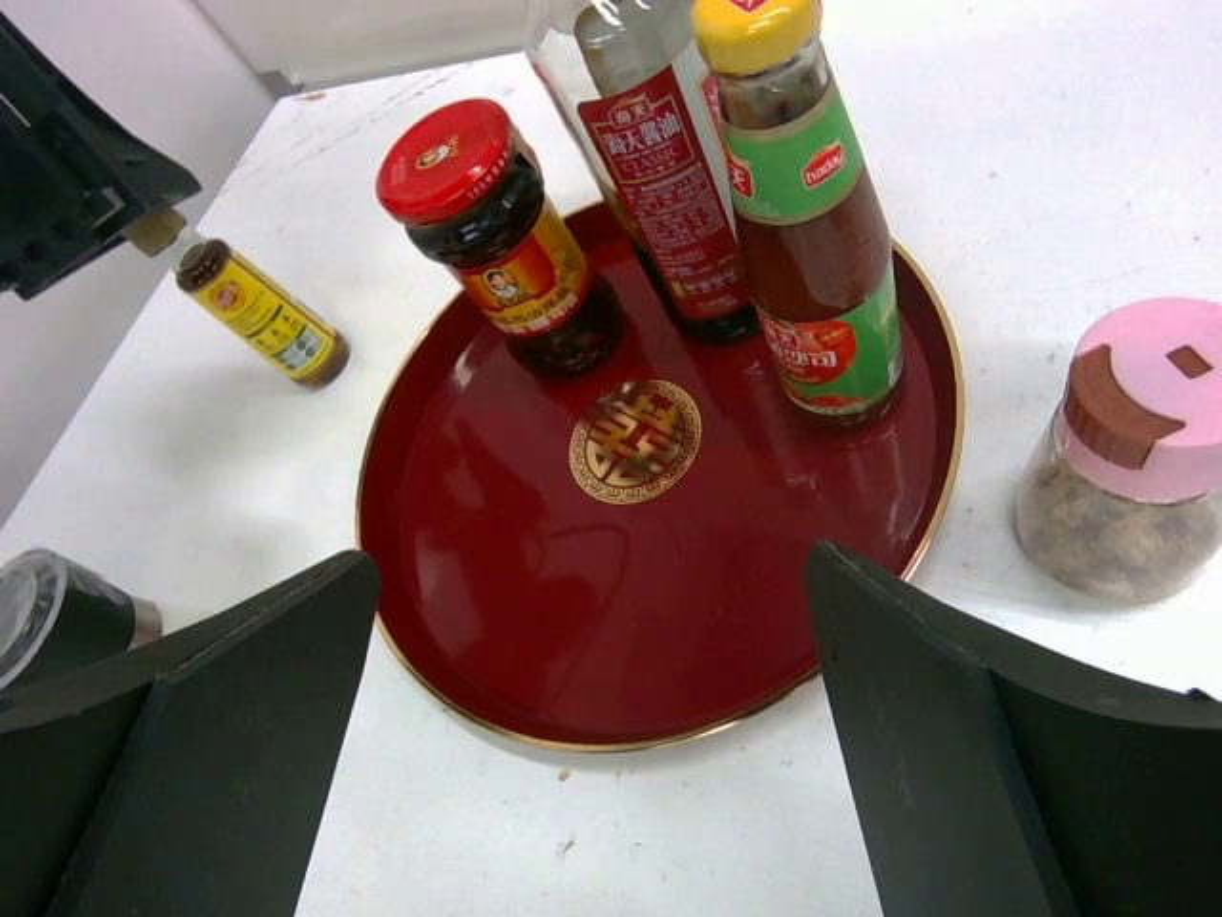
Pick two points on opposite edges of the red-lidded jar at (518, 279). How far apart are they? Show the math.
Real size ≈ 13.7 cm
Opposite edges: (421, 121), (574, 371)
Size in the image = sqrt((574 - 421)^2 + (371 - 121)^2) = 293 px
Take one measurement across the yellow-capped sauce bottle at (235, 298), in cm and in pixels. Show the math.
Real size ≈ 3.8 cm
Opposite edges: (219, 320), (259, 269)
Size in the image = sqrt((259 - 219)^2 + (320 - 269)^2) = 65 px
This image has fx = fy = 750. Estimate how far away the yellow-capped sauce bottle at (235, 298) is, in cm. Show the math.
Depth = focal length * real size / size in the image = 750 * 3.8 / 65 = 43.8 cm
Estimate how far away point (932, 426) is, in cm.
31.6
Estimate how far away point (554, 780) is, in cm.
31.6
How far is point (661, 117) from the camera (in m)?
0.265
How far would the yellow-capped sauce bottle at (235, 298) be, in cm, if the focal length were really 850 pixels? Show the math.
Depth = focal length * real size / size in the image = 850 * 3.8 / 65 = 49.7 cm
